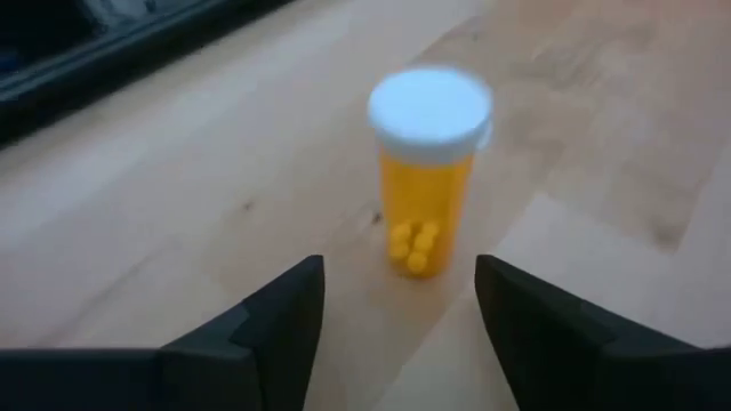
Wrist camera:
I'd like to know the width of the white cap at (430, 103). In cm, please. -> 2.5
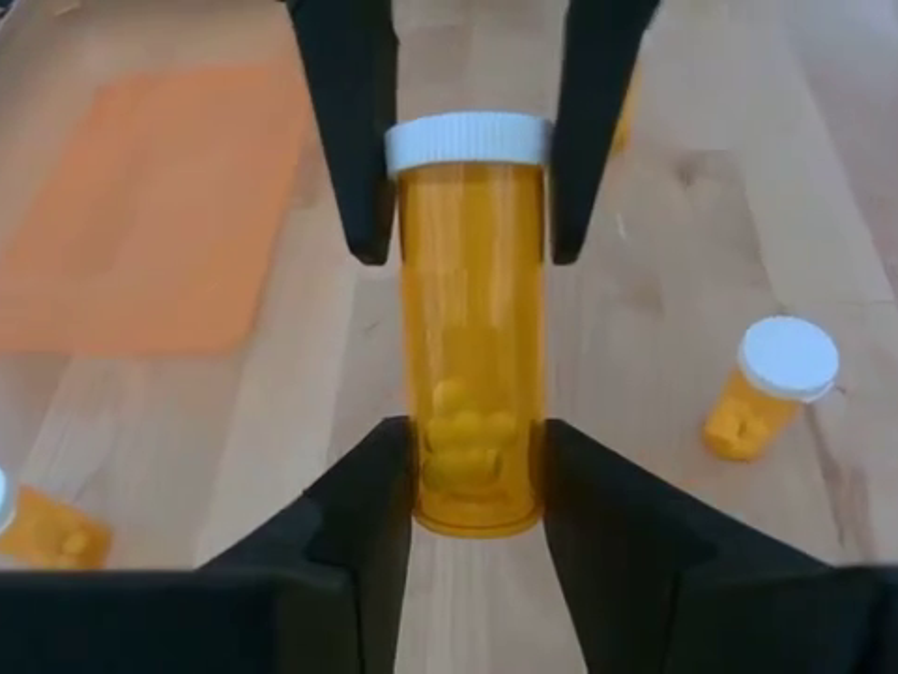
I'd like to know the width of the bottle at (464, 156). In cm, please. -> 2.1
